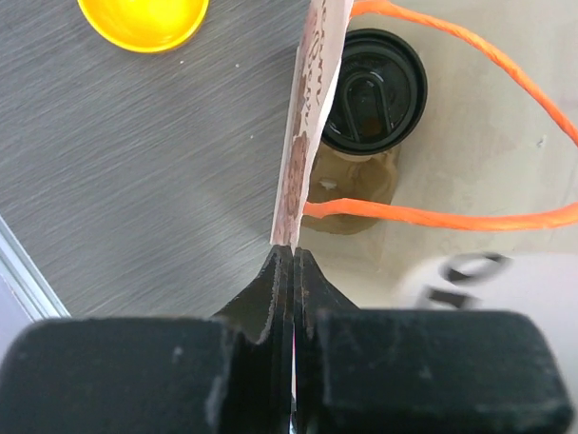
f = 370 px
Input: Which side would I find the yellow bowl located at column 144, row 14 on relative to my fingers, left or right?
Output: Hmm, left.
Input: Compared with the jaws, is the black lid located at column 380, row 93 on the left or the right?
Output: Right for the black lid located at column 380, row 93.
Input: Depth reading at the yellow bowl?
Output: Somewhere near 34.8 cm.
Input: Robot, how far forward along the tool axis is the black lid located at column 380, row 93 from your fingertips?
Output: Approx. 15.8 cm.
